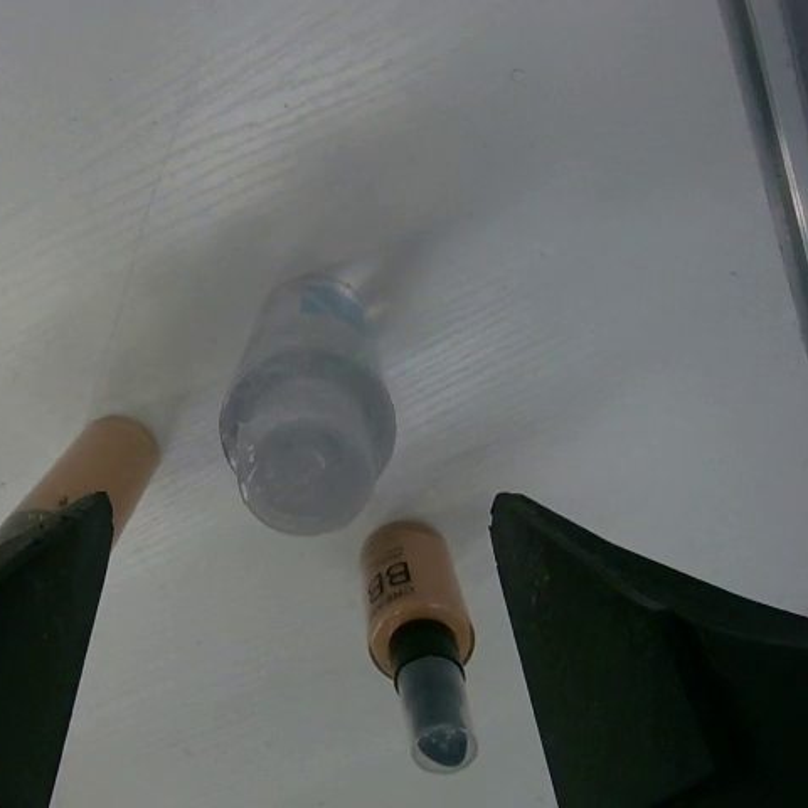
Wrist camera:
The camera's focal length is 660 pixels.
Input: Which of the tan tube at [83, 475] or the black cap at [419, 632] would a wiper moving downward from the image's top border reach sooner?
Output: The tan tube
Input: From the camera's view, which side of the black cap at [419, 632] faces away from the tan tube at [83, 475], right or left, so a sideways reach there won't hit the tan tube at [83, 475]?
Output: Right
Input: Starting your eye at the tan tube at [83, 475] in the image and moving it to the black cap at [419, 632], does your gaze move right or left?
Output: Right
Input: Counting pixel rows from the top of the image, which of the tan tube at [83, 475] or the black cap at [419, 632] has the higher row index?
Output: The black cap
